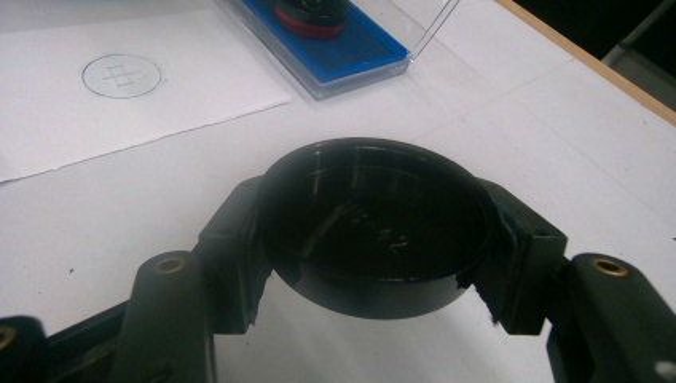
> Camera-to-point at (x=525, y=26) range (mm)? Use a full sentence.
The distance from the camera to the point at (x=525, y=26) is 388 mm.
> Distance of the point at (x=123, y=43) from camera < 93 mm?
No
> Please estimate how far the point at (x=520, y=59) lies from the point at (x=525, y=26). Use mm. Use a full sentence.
Measured in 3D, the distance from the point at (x=520, y=59) to the point at (x=525, y=26) is 87 mm.
